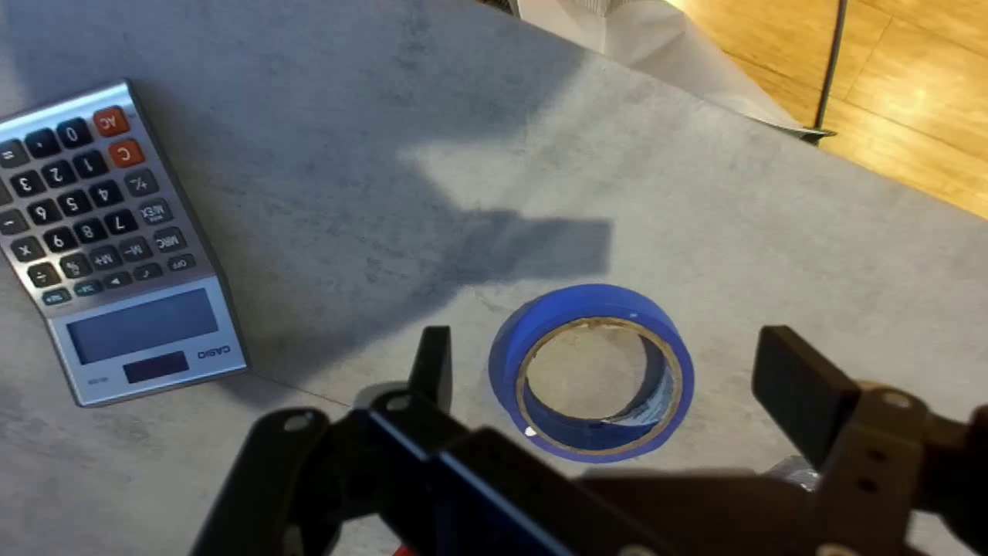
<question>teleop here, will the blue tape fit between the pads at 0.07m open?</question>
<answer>no</answer>
